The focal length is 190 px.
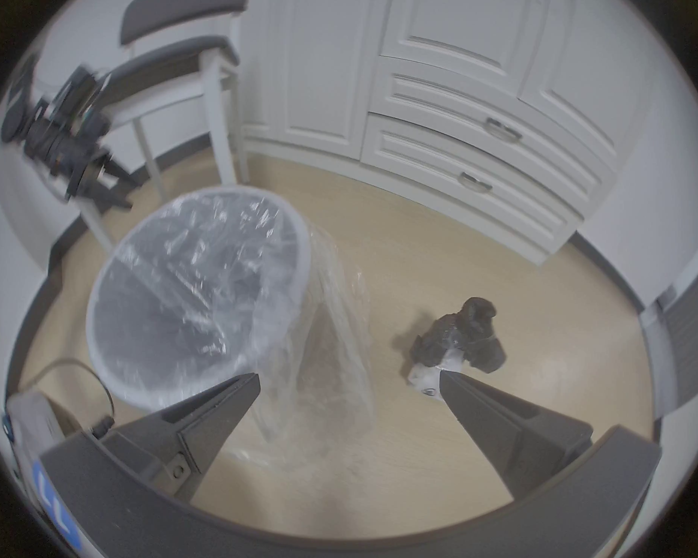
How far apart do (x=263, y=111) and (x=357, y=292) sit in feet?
2.855

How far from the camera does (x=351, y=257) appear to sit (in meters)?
0.480

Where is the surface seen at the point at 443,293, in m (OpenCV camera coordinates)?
(0.230, 0.035, 0.446)

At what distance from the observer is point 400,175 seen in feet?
2.074

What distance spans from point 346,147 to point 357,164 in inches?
3.04

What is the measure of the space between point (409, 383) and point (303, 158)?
0.896 m

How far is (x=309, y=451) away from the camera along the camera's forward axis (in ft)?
0.774

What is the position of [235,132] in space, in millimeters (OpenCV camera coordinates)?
(-378, -488, 494)

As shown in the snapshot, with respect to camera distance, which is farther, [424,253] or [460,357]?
[424,253]

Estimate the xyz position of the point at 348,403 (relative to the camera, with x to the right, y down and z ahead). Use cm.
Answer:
(0.0, 20.6, 28.9)

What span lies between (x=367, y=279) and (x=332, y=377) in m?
0.226

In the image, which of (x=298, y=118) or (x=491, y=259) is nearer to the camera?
(x=491, y=259)

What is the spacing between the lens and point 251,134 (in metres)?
0.744

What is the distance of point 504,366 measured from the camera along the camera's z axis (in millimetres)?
345

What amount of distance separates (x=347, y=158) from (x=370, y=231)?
35.7 cm

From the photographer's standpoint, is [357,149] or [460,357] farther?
[357,149]

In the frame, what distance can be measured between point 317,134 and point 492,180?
0.640 m

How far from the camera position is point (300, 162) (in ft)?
2.555

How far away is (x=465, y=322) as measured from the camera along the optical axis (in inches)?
9.73

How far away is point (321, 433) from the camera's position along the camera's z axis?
25.6 centimetres

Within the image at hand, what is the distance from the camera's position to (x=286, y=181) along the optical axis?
674 millimetres

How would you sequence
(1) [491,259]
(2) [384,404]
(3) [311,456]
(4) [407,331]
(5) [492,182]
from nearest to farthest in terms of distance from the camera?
1. (3) [311,456]
2. (2) [384,404]
3. (4) [407,331]
4. (5) [492,182]
5. (1) [491,259]

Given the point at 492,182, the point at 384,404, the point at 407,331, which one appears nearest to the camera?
the point at 384,404
